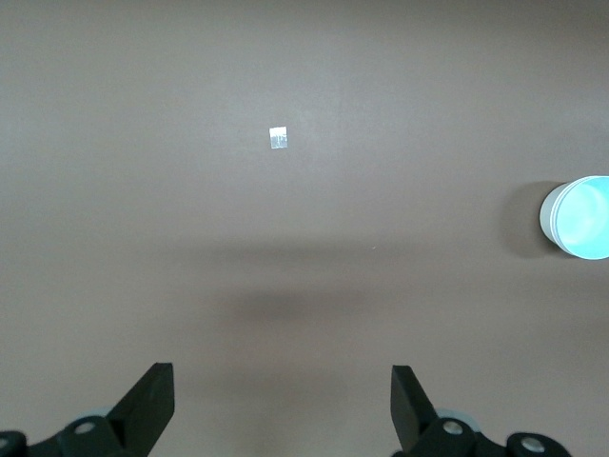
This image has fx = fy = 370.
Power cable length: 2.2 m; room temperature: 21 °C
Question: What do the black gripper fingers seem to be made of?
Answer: They seem to be made of hard black plastic or metal.

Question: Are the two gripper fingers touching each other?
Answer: No, there is a wide gap between them.

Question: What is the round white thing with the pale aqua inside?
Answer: A cup or small tub

Question: Checking: how far is the small white square at (278, 138) from my camera right now, in cm?
Answer: Along the camera's viewing axis, the small white square at (278, 138) is 54.3 centimeters out.

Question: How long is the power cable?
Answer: 2.2 m

Question: How far is it from the spot at pixel (583, 278) over to the small white square at (278, 138), in cm?
Answer: The distance from the spot at pixel (583, 278) to the small white square at (278, 138) is 53.1 centimeters.

Question: What's the range from the camera to the spot at pixel (403, 356), in cm?
Answer: The spot at pixel (403, 356) sits 60.2 centimeters from the camera.

